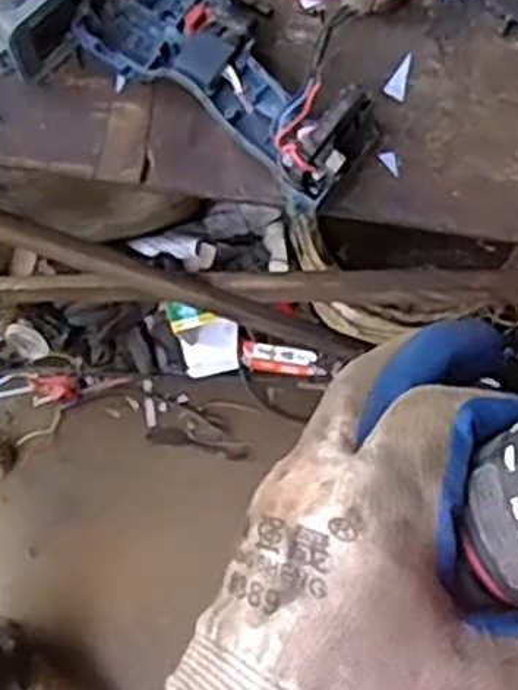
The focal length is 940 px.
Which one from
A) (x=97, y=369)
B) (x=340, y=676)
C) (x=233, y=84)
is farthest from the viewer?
(x=97, y=369)

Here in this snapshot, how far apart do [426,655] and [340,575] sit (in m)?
0.028

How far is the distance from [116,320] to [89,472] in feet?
0.792

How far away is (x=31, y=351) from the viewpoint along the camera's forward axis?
142.0 cm

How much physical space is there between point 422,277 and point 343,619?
682 millimetres

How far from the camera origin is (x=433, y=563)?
8.67 inches

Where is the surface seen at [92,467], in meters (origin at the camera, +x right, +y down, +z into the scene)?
(-0.258, 0.190, 1.451)

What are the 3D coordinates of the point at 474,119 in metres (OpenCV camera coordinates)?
(0.137, -0.144, 0.598)

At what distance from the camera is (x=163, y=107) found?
58.8 centimetres

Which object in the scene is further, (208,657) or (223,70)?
(223,70)

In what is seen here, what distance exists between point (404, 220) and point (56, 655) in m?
0.964

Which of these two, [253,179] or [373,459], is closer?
[373,459]

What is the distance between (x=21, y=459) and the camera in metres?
1.455

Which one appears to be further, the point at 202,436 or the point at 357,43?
the point at 202,436

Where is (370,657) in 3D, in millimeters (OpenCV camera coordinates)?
(25, 70, 209)

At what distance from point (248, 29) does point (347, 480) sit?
15.57 inches

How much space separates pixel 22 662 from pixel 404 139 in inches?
36.83

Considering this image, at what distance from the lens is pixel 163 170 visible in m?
0.586

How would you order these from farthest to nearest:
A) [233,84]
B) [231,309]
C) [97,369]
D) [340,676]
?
[97,369], [231,309], [233,84], [340,676]

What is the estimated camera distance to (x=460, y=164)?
59.4cm

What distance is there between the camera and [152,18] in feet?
1.891

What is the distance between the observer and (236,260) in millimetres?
1410

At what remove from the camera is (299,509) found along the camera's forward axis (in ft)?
0.740
